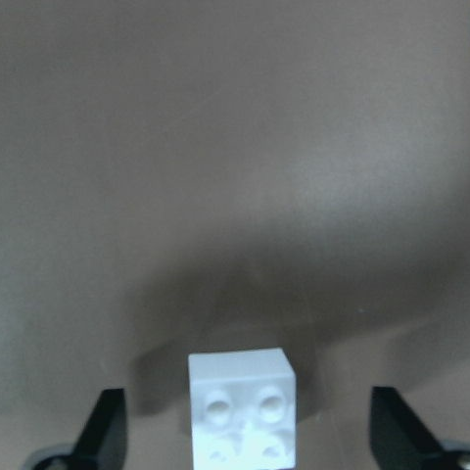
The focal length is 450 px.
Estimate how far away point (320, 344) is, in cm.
16.2
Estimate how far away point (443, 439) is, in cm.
17.3
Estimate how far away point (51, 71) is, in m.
0.138
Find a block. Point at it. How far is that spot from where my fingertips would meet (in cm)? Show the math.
Where the fingertips would meet: at (251, 399), depth: about 16.0 cm
Block: at (243, 391), depth: about 14.0 cm
Ahead = object depth - fingertip depth = 14.0 - 16.0 = -2.0 cm
Right of the fingertips: about -0.4 cm
Down from the fingertips: about -1.0 cm
Straight-line distance = sqrt(ahead^2 + right^2 + down^2) = sqrt((-2.0)^2 + (-0.4)^2 + (-1.0)^2) = 2.3 cm
